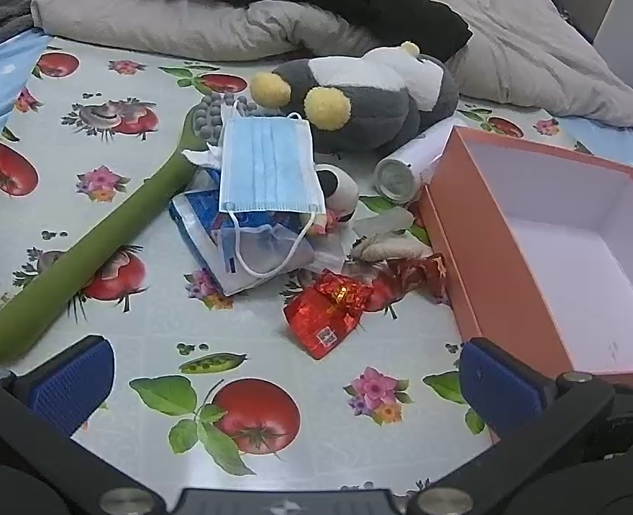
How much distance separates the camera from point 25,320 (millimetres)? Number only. 384
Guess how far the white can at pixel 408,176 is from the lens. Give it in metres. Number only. 0.634
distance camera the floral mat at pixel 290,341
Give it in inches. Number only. 18.8
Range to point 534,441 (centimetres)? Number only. 7.5
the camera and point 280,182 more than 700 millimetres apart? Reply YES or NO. NO.
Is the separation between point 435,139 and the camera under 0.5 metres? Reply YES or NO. NO.
